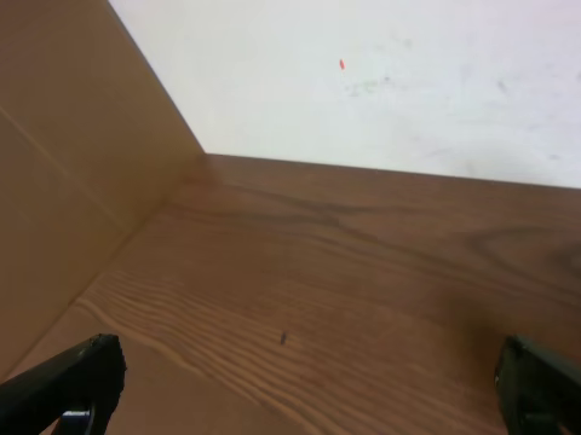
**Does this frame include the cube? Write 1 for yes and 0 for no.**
0

